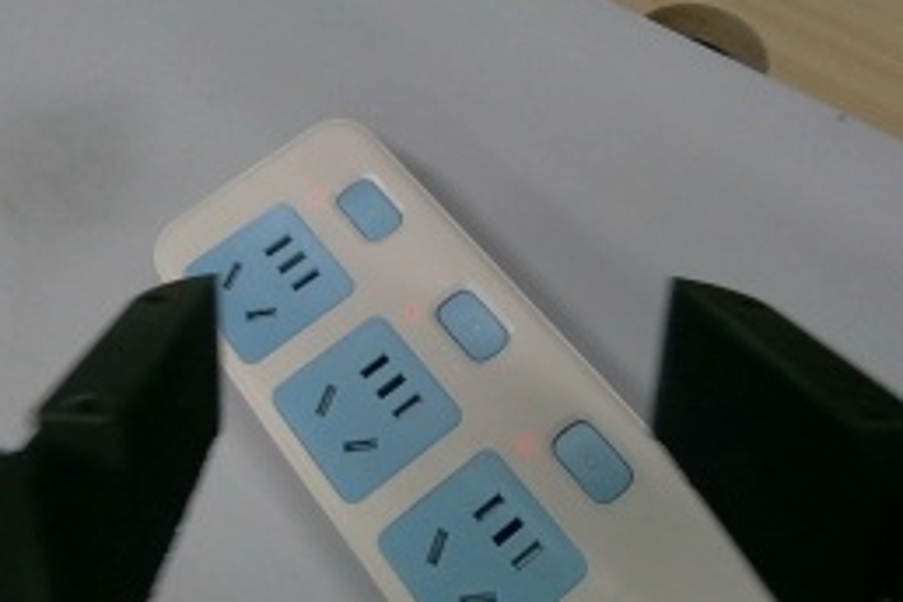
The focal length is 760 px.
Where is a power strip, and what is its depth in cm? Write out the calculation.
Location: (537, 540)
Opposite edges: (347, 537), (586, 366)
Apparent size = √((586 - 347)² + (537 - 366)²) = 294 px
Real size ≈ 6.8 cm
Depth = focal length × real size / apparent size = 760 × 6.8 / 294 = 17.6 cm
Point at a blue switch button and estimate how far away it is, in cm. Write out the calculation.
Location: (589, 453)
Opposite edges: (561, 432), (621, 491)
Apparent size = √((621 - 561)² + (491 - 432)²) = 84 px
Real size ≈ 1.8 cm
Depth = focal length × real size / apparent size = 760 × 1.8 / 84 = 16.3 cm
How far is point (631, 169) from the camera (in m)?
0.23
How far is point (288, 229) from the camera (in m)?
0.20
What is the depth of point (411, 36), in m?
0.26
